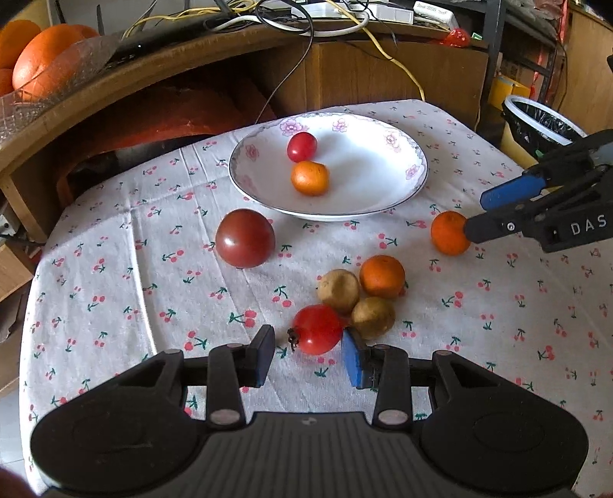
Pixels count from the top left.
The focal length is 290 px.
The distance from the camera to the spot at x=258, y=226 is 7.4 inches.
The small orange at x=309, y=178 appears at a camera distance of 9.1 inches.
Measured from the camera, the brown fruit at x=372, y=317 is 6.3 inches away.
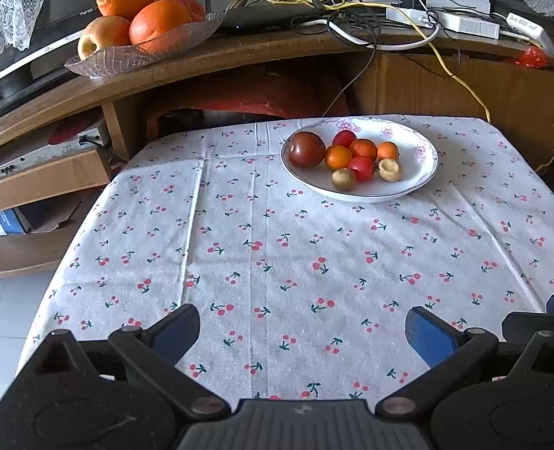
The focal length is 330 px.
The distance from the camera to the dark red plum at x=308, y=149 is 14.0 inches.
The cherry-print tablecloth at x=300, y=262 appears at a camera distance of 11.3 inches.
Measured from the camera, the spot at x=488, y=11 is 23.8 inches away.
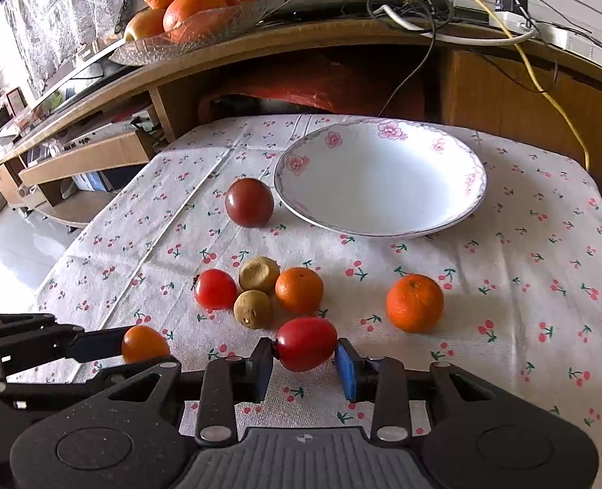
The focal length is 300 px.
The distance from the camera to the dark tomato at x=249, y=202 is 9.4 inches.
The red tomato at x=306, y=343 appears at a camera distance of 5.1 inches.
Measured from the camera, the spot at x=204, y=82 is 17.6 inches away.
